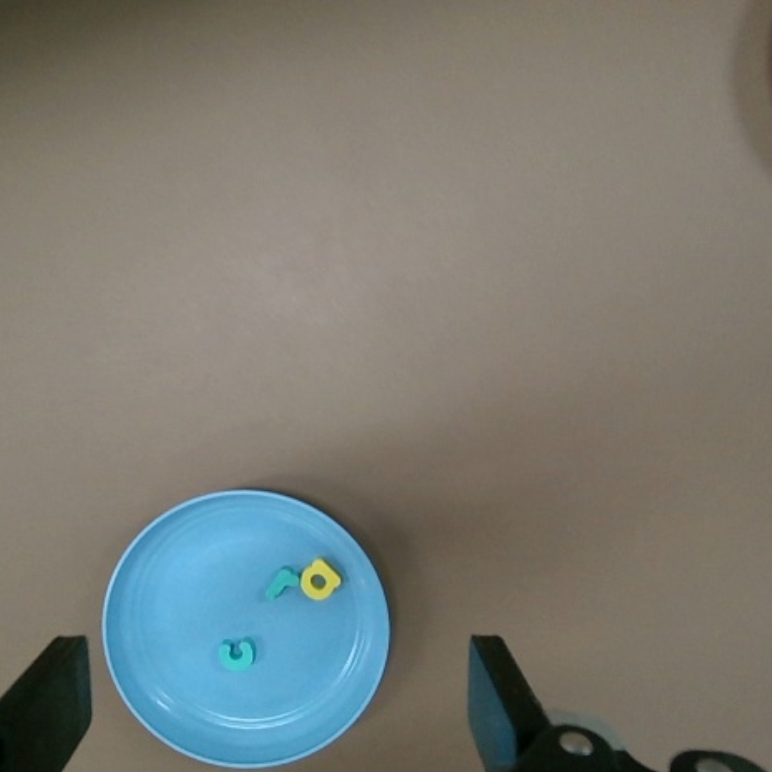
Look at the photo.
how far from the blue plate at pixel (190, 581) are the gripper tips right now
[1] 311 mm [2] 159 mm

1

